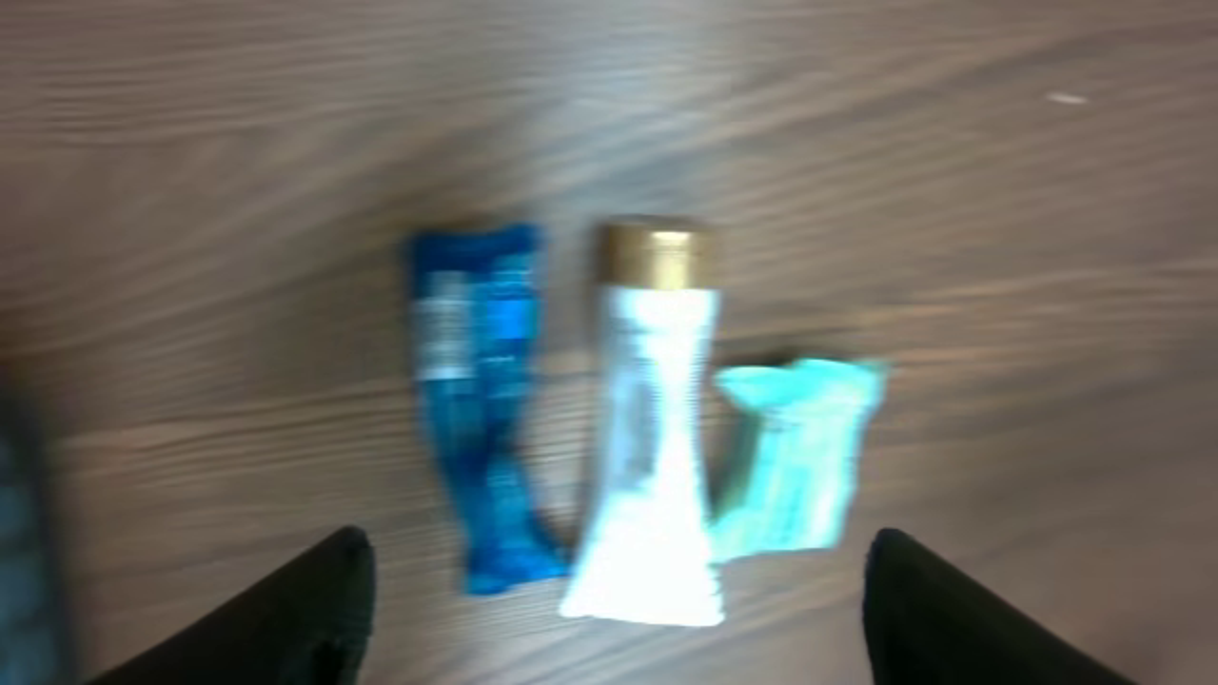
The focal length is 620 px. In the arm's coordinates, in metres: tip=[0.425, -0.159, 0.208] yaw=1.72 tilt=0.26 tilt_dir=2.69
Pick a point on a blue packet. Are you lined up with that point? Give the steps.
Blue packet: at (476, 301)
Going straight down, the gripper lands at: (545, 306)
Offset right in the image ≈ -0.031 m
Offset up in the image ≈ 0.008 m
Image right, in the arm's axes = (cos(yaw), sin(yaw)) = (cos(1.72), sin(1.72)) = (-0.149, 0.989)
Image up, in the arm's axes = (-sin(yaw), cos(yaw)) = (-0.989, -0.149)
Move = offset right * image right + offset up * image up = -0.031 * (-0.149, 0.989) + 0.008 * (-0.989, -0.149) = (-0.003, -0.032) m
Goal = tip + move = (0.425, -0.159) + (-0.003, -0.032) = (0.422, -0.191) m
Distance to move = sqrt((-0.003)^2 + (-0.032)^2) = 0.032 m
Lined up (within 0.02 m)? 0.032 >= 0.02, so no
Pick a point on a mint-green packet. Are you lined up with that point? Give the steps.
Mint-green packet: at (805, 402)
Going straight down, the gripper lands at: (545, 306)
Offset right in the image ≈ 0.119 m
Offset up in the image ≈ -0.040 m
Image right, in the arm's axes = (cos(yaw), sin(yaw)) = (cos(1.72), sin(1.72)) = (-0.149, 0.989)
Image up, in the arm's axes = (-sin(yaw), cos(yaw)) = (-0.989, -0.149)
Move = offset right * image right + offset up * image up = 0.119 * (-0.149, 0.989) + (-0.040) * (-0.989, -0.149) = (0.022, 0.124) m
Goal = tip + move = (0.425, -0.159) + (0.022, 0.124) = (0.447, -0.035) m
Distance to move = sqrt(0.022^2 + 0.124^2) = 0.126 m
Lined up (within 0.02 m)? 0.126 >= 0.02, so no
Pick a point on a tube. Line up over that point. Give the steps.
Tube: at (644, 581)
Going straight down, the gripper lands at: (545, 306)
Offset right in the image ≈ 0.048 m
Offset up in the image ≈ -0.141 m
Image right, in the arm's axes = (cos(yaw), sin(yaw)) = (cos(1.72), sin(1.72)) = (-0.149, 0.989)
Image up, in the arm's axes = (-sin(yaw), cos(yaw)) = (-0.989, -0.149)
Move = offset right * image right + offset up * image up = 0.048 * (-0.149, 0.989) + (-0.141) * (-0.989, -0.149) = (0.132, 0.068) m
Goal = tip + move = (0.425, -0.159) + (0.132, 0.068) = (0.557, -0.091) m
Distance to move = sqrt(0.132^2 + 0.068^2) = 0.148 m
Lined up before moving (within 0.02 m)? 0.148 >= 0.02, so no
